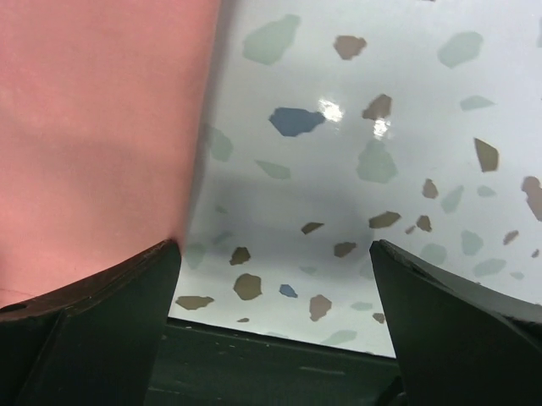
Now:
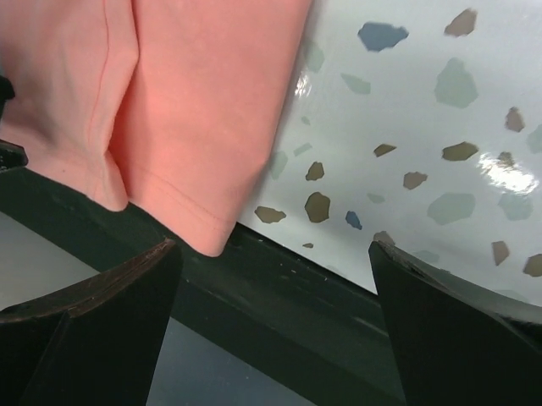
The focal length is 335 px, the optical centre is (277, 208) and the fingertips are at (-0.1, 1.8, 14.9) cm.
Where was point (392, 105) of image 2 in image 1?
[315, 186]
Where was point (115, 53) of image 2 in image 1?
out of view
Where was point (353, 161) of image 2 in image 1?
[281, 241]
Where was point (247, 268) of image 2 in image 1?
[178, 355]
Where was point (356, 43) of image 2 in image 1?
[268, 129]
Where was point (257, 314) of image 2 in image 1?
[199, 391]
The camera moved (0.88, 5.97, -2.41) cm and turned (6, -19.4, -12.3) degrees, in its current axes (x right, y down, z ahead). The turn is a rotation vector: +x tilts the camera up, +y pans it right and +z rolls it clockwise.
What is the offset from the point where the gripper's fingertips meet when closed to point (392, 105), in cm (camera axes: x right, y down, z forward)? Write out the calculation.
In image 1: (315, 186)
Lens distortion: small
Corrected for the turn = (315, 186) rotated by (-6, 19.4, 12.3) degrees = (439, 243)
Parallax in y = 243 - 105 = 138 px
Pixels from centre = 243 - 208 = 35 px
Depth = (focal length · move down - pixels from centre · move ahead) / parallax = (335 · 5.97 - 35 · (-2.41)) / 138 = (1999.95 - (-84.35)) / 138 = 2084.3 / 138 = 15.1 cm
Right of the camera = (x - centre x) · depth / focal length = (392 - 277) · 15.1 / 335 = 5.2 cm
Down from the camera = (y - centre y) · depth / focal length = (105 - 208) · 15.1 / 335 = -4.6 cm
From the fingertips = (right, down, depth) - fingertips = (5.2, -4.6, 15.1) - (-0.1, 1.8, 14.9) = (5.3, -6.4, 0.2) cm
Would the fingertips close on that exact spot? no
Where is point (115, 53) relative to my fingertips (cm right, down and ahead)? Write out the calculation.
In image 1: out of view, so can't triangulate
Depth ≈ 18.4 cm
Right of the camera ≈ -9.1 cm
Down from the camera ≈ -8.6 cm
From the fingertips = (right, down, depth) - fingertips = (-9.1, -8.6, 18.4) - (-0.1, 1.8, 14.9) = (-9.0, -10.4, 3.5) cm
Would the fingertips close on that exact spot? no
